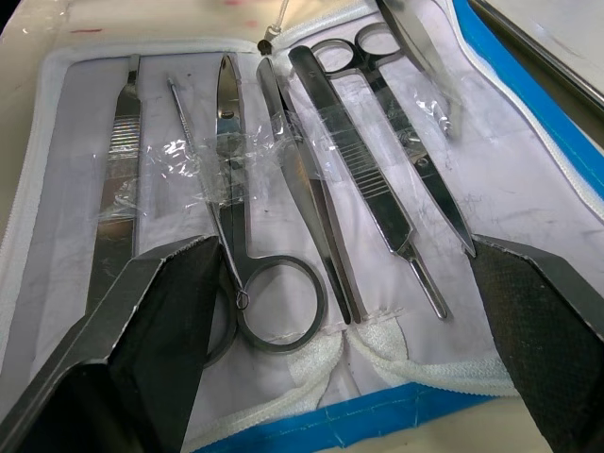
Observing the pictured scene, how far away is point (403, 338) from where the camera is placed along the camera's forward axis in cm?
8.7

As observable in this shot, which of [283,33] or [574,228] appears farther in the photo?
[283,33]

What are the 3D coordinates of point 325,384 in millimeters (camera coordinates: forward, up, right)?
(82, -36, 5)

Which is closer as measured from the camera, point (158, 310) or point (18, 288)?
point (158, 310)

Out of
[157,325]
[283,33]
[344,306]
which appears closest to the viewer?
[157,325]

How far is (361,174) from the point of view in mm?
114

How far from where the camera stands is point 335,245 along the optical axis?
10.2 cm

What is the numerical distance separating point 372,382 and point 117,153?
0.105 meters

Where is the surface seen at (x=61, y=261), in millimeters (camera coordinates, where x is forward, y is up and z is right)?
(99, -10, -65)

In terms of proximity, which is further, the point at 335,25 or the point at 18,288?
the point at 335,25

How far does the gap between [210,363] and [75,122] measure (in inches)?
4.04

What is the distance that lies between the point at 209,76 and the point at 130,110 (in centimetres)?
3.3

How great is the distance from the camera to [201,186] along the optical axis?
4.50 inches

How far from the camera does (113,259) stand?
0.329ft

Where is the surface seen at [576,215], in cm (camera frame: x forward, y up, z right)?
(10.3, 0.2, 7.6)

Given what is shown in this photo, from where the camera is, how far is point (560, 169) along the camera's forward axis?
112 millimetres

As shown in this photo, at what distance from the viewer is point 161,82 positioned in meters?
0.146

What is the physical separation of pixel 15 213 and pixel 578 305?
14.0cm

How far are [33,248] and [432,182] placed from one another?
116 mm

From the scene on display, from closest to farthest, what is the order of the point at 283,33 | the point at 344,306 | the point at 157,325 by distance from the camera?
the point at 157,325 < the point at 344,306 < the point at 283,33

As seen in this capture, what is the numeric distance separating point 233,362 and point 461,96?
0.116 metres

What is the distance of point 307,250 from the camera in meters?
0.103

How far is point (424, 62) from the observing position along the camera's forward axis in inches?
5.70
